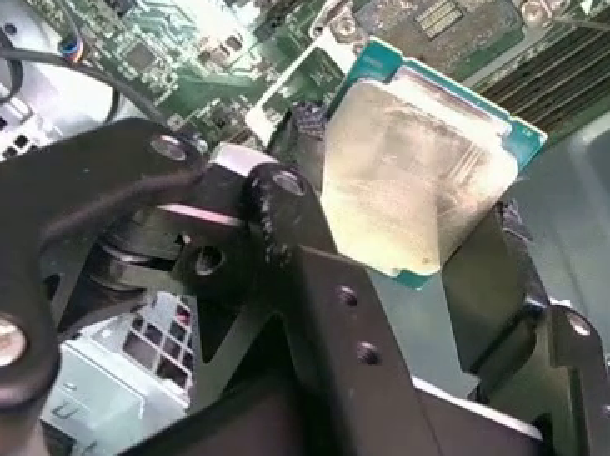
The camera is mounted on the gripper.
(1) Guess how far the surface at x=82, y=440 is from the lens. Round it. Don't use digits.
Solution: thirty-six centimetres
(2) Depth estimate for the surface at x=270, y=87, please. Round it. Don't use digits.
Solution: thirty-two centimetres
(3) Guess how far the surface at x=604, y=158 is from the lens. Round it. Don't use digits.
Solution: thirty centimetres
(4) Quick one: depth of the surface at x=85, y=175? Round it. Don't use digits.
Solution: nine centimetres
